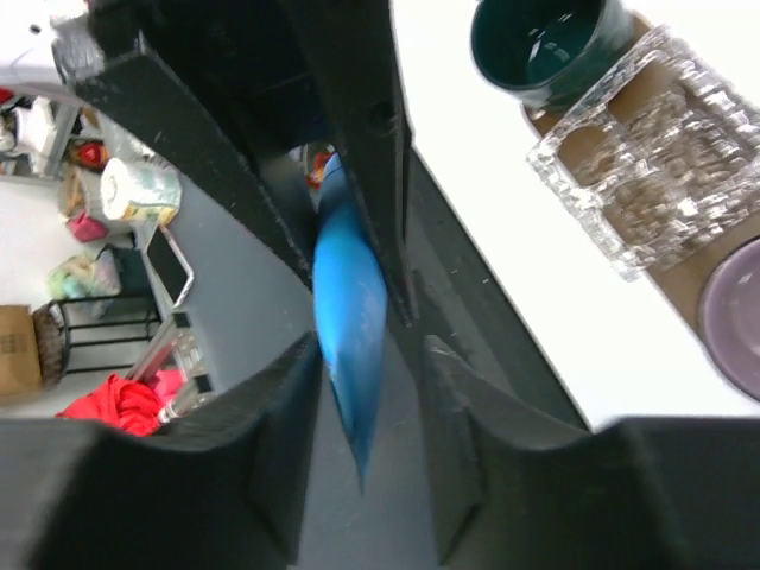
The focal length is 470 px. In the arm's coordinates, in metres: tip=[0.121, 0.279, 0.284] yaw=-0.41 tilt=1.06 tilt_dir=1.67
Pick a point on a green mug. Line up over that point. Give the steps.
Green mug: pixel (544, 50)
Where the gripper would land: (610, 309)
Gap right in the image ≈ -0.038 m
Gap up in the image ≈ 0.202 m
Image right, in the arm's axes = (cos(yaw), sin(yaw)) = (cos(-0.41), sin(-0.41)) = (0.917, -0.399)
Image up, in the arm's axes = (-sin(yaw), cos(yaw)) = (0.399, 0.917)
Move = gap right · image right + gap up · image up = -0.038 · (0.917, -0.399) + 0.202 · (0.399, 0.917) = (0.046, 0.200) m
New position = tip + move = (0.121, 0.279) + (0.046, 0.200) = (0.167, 0.479) m
Length of the move = √(0.046² + 0.200²) = 0.205 m
Lined up before moving (within 0.02 m)? 0.205 ≥ 0.02, so no
